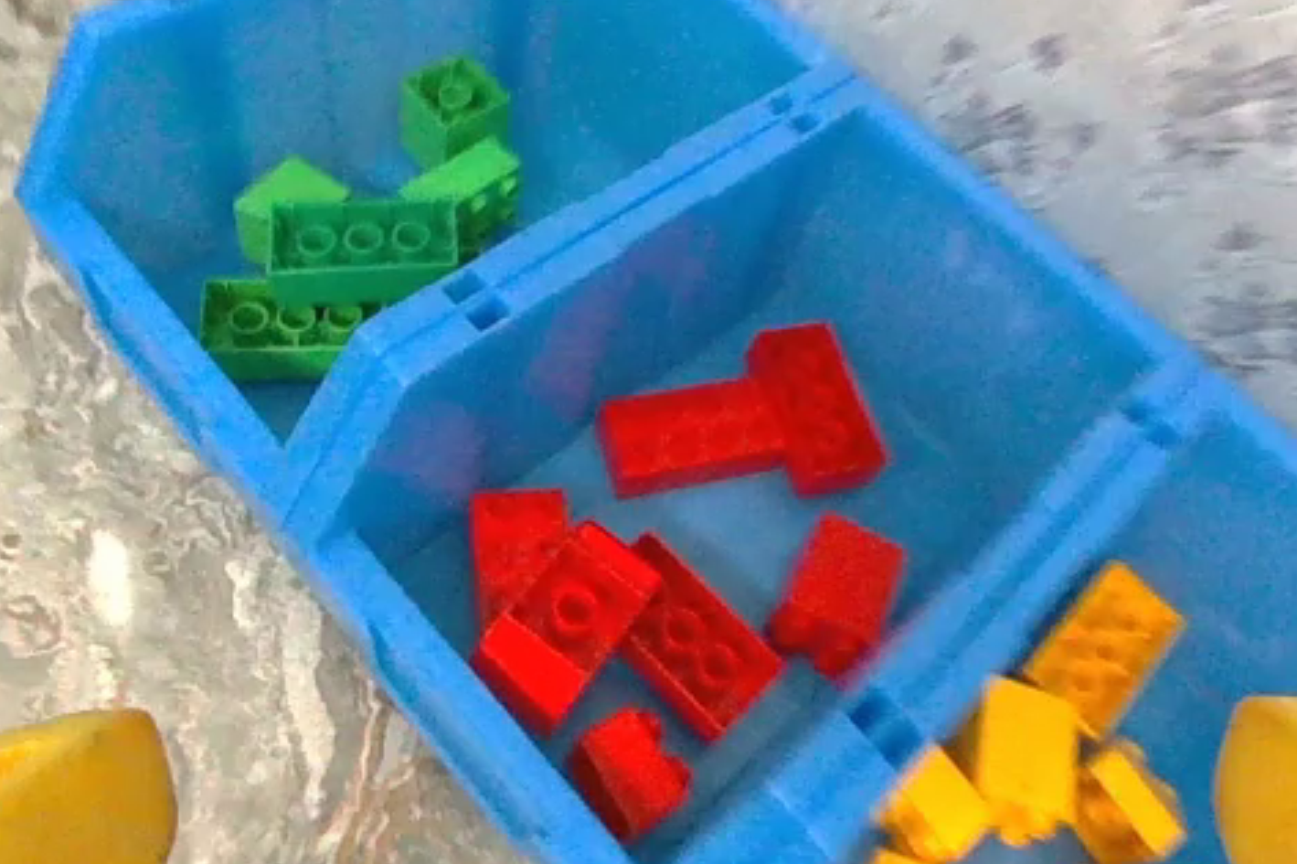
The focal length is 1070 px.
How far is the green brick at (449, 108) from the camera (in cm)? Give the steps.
Physical size: about 4.4 cm
Opposite edges: (402, 127), (502, 88)
Apparent size = sqrt((502 - 402)^2 + (127 - 88)^2) = 107 px
Distance = focal length * physical size / apparent size = 1070 * 4.4 / 107 = 44.0 cm
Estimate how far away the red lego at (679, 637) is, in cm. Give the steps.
Physical size: about 3.5 cm
Opposite edges: (643, 674), (719, 598)
Apparent size = sqrt((719 - 643)^2 + (674 - 598)^2) = 107 px
Distance = focal length * physical size / apparent size = 1070 * 3.5 / 107 = 35.0 cm
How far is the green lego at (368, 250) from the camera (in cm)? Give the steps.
Physical size: about 6.4 cm
Opposite edges: (269, 255), (455, 247)
Apparent size = sqrt((455 - 269)^2 + (255 - 247)^2) = 186 px
Distance = focal length * physical size / apparent size = 1070 * 6.4 / 186 = 36.8 cm
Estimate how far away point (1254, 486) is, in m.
0.333
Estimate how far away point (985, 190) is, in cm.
36.2
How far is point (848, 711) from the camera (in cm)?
25.8
